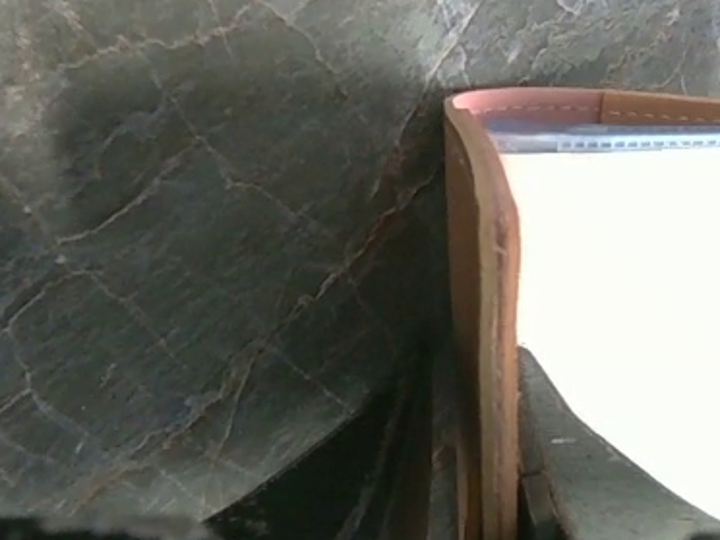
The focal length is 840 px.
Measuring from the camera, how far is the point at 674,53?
0.171m

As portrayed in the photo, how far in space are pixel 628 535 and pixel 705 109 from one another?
0.302ft

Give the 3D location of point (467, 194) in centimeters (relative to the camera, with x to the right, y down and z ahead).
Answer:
(1.5, -1.1, 11.6)

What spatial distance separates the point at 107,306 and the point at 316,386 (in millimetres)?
39

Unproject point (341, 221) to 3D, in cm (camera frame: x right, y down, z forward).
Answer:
(-0.2, -0.8, 13.4)

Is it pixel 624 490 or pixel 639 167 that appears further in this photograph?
pixel 639 167

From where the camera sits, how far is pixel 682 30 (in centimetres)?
17.1

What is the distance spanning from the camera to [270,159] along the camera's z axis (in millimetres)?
123

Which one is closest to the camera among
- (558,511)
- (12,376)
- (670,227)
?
(558,511)

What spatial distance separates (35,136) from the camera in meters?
0.105

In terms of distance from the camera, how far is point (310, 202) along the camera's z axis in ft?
0.425

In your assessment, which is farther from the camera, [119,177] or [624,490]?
[119,177]

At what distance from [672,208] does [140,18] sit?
84mm

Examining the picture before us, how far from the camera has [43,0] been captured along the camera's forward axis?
10.0 centimetres

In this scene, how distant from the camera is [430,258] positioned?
0.148 m

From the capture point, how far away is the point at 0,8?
0.098 m

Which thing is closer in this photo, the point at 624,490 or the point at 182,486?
the point at 624,490

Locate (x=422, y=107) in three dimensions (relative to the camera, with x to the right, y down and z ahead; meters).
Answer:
(0.011, -0.027, 0.136)

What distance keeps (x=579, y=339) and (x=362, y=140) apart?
0.051 metres

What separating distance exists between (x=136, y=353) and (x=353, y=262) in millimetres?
36

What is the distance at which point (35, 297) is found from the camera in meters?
0.110

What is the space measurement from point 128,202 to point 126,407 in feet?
0.096

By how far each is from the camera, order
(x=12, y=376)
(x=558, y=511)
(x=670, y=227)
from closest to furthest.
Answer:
1. (x=558, y=511)
2. (x=12, y=376)
3. (x=670, y=227)
